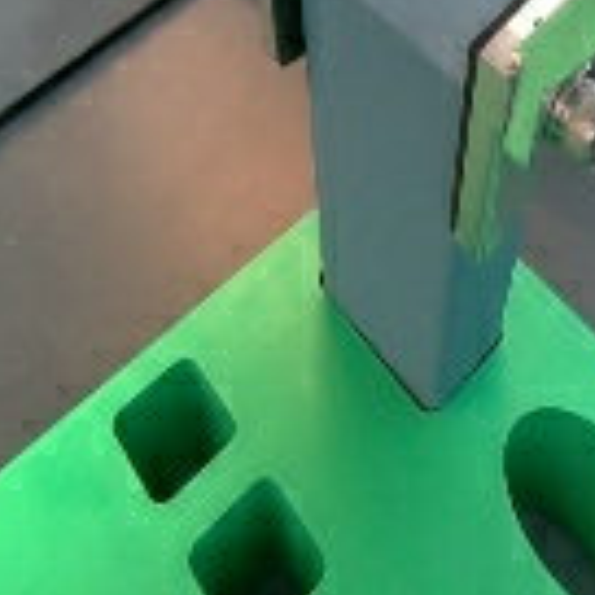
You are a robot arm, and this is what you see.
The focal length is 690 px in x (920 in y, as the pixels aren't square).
<question>What is the distance between the camera and the spot at <181, 422>?
(A) 11.5 cm (B) 22.0 cm</question>
<answer>(B)</answer>
<question>What is the distance between the camera and the spot at <575, 339>?
(A) 20.4 cm (B) 9.8 cm</question>
<answer>(A)</answer>
<question>What is the distance between the camera and the spot at <522, 115>?
(A) 11.1 cm (B) 5.3 cm</question>
<answer>(A)</answer>
<question>What is the distance between the camera and the spot at <102, 216>?
(A) 30.0 cm (B) 20.9 cm</question>
<answer>(A)</answer>
